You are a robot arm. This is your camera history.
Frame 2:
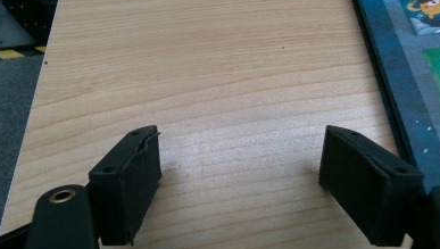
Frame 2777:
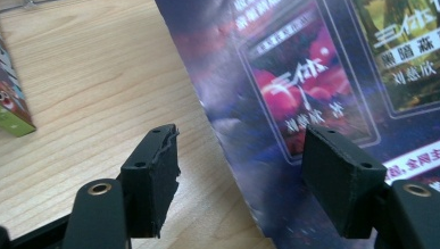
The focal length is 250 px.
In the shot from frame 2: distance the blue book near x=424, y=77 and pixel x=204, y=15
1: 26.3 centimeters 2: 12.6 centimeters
2: 12.6 centimeters
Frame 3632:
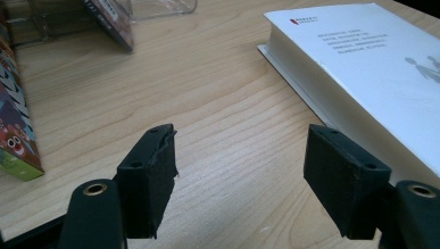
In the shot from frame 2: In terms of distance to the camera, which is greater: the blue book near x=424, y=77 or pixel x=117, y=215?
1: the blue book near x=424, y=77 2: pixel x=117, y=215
1: the blue book near x=424, y=77
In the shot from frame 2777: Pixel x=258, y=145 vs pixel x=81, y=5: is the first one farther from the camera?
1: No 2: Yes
1: No
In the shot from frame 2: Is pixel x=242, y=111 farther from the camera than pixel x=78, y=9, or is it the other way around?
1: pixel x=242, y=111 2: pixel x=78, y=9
2: pixel x=78, y=9
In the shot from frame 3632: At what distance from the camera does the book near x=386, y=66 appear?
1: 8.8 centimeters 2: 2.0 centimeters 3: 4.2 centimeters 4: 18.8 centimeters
4: 18.8 centimeters
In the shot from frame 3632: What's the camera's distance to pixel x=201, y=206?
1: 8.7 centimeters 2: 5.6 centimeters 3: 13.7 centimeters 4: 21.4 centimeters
3: 13.7 centimeters
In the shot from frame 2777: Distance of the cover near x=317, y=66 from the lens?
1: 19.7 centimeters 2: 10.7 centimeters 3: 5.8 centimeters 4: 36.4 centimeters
2: 10.7 centimeters
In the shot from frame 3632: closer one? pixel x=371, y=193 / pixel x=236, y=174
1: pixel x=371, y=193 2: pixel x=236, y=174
1: pixel x=371, y=193
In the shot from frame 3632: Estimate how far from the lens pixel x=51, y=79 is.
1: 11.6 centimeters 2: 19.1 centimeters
2: 19.1 centimeters
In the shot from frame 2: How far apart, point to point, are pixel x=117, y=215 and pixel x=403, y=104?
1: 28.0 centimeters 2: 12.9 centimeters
2: 12.9 centimeters
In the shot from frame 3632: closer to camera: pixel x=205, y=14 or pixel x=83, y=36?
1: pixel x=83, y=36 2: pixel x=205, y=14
1: pixel x=83, y=36
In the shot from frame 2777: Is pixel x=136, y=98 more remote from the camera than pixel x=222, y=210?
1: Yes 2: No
1: Yes
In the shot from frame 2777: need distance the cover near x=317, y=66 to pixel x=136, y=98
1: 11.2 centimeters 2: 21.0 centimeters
1: 11.2 centimeters
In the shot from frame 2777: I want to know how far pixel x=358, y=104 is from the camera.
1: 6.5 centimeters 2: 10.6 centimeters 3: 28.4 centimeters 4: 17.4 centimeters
2: 10.6 centimeters
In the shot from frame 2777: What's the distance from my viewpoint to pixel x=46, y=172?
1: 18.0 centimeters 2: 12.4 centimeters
2: 12.4 centimeters
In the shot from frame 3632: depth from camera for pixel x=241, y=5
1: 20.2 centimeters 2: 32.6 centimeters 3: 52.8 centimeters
2: 32.6 centimeters
